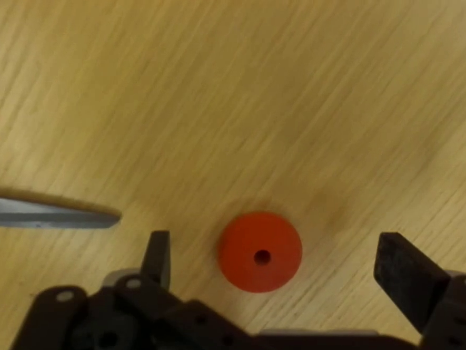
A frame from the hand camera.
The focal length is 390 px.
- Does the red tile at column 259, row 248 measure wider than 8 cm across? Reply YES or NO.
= NO
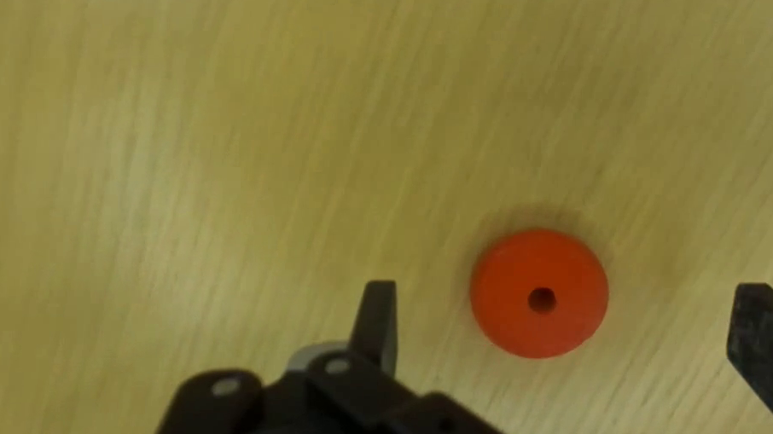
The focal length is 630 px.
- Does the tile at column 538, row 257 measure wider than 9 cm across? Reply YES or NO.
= NO
